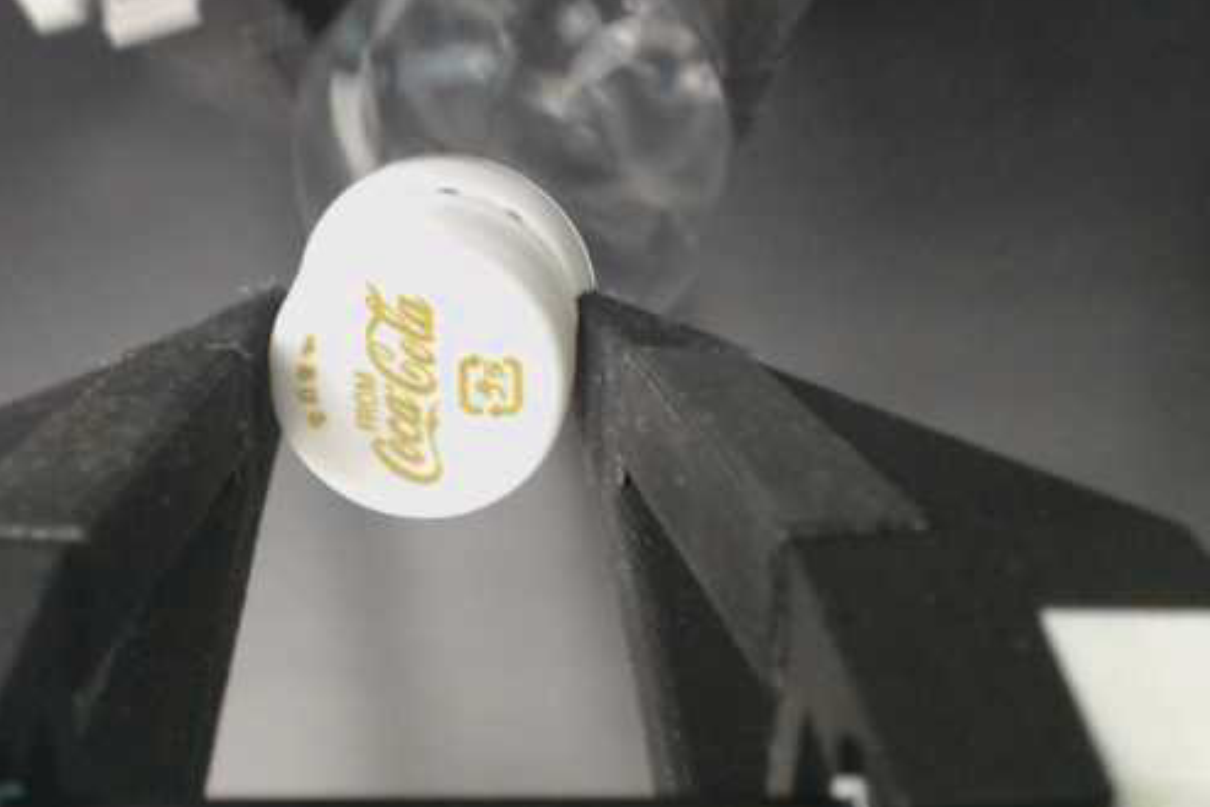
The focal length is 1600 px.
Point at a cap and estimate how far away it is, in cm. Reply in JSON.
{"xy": [428, 371], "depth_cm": 15.5}
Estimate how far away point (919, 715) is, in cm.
7.7
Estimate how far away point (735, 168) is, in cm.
33.9
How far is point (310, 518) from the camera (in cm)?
39.2
